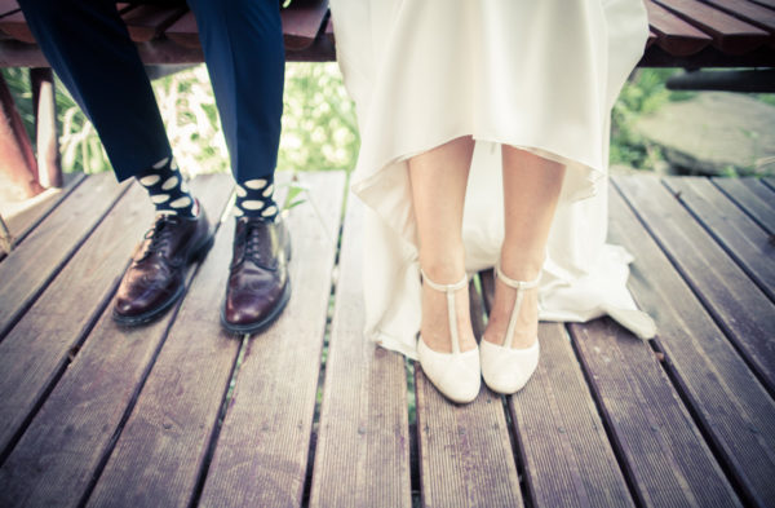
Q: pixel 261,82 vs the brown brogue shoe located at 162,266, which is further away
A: the brown brogue shoe located at 162,266
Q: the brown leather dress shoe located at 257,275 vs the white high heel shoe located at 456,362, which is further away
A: the brown leather dress shoe
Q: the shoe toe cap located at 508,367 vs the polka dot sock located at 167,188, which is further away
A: the polka dot sock
